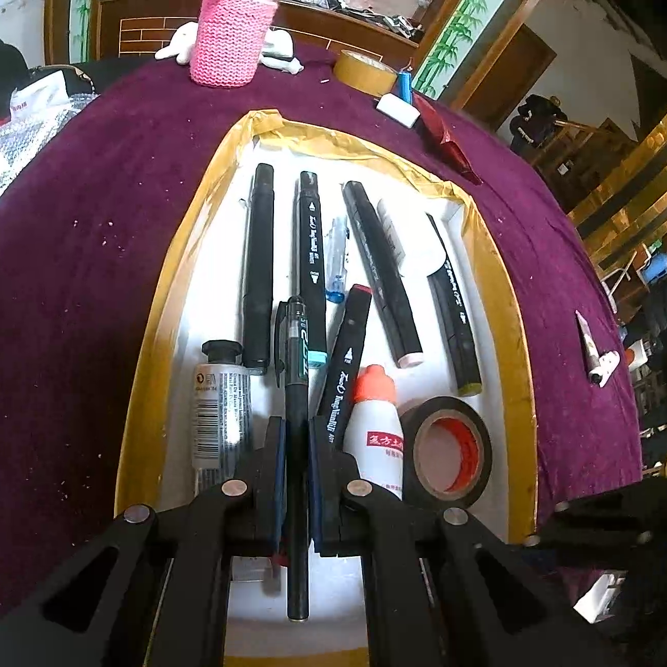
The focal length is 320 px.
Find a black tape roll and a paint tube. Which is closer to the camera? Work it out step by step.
Black tape roll: at (448, 452), depth ≈ 14.7 cm
Paint tube: at (219, 410), depth ≈ 11.6 cm
Comparison: 11.6 < 14.7
Closer to the camera: paint tube
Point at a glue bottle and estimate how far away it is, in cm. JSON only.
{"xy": [375, 431], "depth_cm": 12.1}
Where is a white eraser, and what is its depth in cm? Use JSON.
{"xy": [397, 109], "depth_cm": 31.9}
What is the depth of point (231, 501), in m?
0.073
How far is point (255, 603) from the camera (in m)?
0.100
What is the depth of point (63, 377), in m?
0.118
